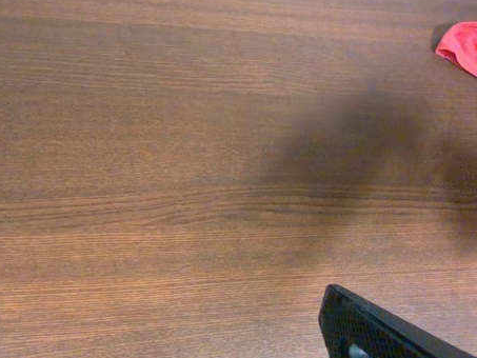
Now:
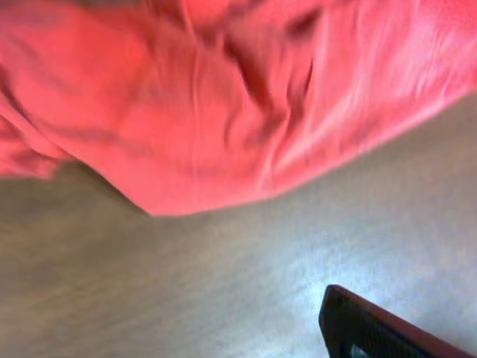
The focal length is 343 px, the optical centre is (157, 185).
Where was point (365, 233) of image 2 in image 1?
[428, 313]
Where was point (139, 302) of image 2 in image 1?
[230, 308]
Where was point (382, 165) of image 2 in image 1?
[447, 261]
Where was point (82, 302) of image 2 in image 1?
[191, 295]
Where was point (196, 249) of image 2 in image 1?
[278, 281]
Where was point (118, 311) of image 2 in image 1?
[214, 309]
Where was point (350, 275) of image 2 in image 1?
hidden
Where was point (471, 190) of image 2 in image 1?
out of view
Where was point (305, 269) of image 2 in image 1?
hidden
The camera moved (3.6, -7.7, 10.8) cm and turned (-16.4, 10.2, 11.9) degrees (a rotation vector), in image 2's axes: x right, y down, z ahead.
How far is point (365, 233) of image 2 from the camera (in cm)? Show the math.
In image 1: (428, 313)
Lens distortion: small
Corrected for the turn = (428, 313) rotated by (16.4, -10.2, -11.9) degrees = (340, 159)
Shift in y = 159 - 233 = -74 px
Pixels from centre = 159 - 185 = -26 px
Depth = (focal length * move down - pixels from centre * move ahead) / shift = (343 * (-7.7) - (-26) * 10.8) / (-74) = (-2641.1 - (-280.8)) / (-74) = -2360.3 / (-74) = 31.9 cm
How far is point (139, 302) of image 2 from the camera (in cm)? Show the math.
In image 1: (230, 308)
Lens distortion: small
Corrected for the turn = (230, 308) rotated by (16.4, -10.2, -11.9) degrees = (178, 194)
Shift in y = 194 - 302 = -108 px
Pixels from centre = 194 - 185 = 9 px
Depth = (focal length * move down - pixels from centre * move ahead) / shift = (343 * (-7.7) - 9 * 10.8) / (-108) = (-2641.1 - 97.2) / (-108) = -2738.3 / (-108) = 25.4 cm
